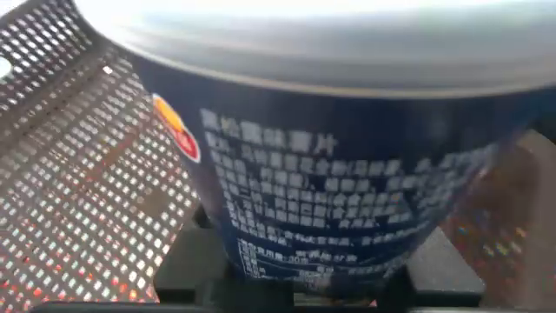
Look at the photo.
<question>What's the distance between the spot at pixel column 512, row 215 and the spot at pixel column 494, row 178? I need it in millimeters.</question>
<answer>31</answer>
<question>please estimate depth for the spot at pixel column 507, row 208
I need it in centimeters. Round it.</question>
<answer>21</answer>
